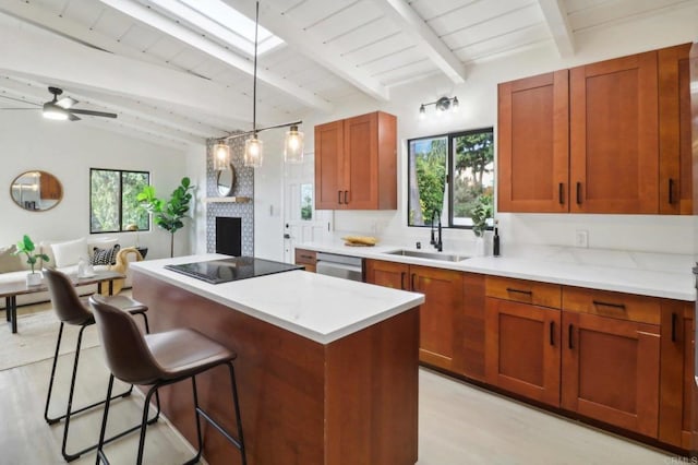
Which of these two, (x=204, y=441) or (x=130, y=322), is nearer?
(x=130, y=322)

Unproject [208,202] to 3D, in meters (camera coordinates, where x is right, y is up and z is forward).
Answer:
(-2.55, 0.55, 6.59)

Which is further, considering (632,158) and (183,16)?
(183,16)

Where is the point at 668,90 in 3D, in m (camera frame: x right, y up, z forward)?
(1.84, 0.82, 2.08)

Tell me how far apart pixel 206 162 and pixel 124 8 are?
4.09 m

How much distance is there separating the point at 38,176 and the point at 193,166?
2.45 m

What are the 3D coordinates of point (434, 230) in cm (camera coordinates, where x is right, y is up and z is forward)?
(83, 2, 350)

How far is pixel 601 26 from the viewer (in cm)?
254

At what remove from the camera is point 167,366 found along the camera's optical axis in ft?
4.79

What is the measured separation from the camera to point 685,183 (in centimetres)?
204

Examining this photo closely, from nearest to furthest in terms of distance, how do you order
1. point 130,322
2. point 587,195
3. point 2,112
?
point 130,322
point 587,195
point 2,112

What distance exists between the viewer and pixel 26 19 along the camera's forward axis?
3.19 metres

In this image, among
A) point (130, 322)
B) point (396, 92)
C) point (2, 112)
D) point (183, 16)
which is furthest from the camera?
point (2, 112)

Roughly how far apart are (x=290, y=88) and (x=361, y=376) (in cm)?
344

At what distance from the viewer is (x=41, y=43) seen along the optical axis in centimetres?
350

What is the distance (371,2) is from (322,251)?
85.0 inches

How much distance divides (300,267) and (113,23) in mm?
3050

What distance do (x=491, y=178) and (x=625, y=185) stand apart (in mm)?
1106

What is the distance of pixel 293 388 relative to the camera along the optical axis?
1412mm

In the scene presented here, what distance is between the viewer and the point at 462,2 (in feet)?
8.13

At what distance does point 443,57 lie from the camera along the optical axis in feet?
9.68

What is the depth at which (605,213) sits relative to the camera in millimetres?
2301

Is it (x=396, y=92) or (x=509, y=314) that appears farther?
(x=396, y=92)
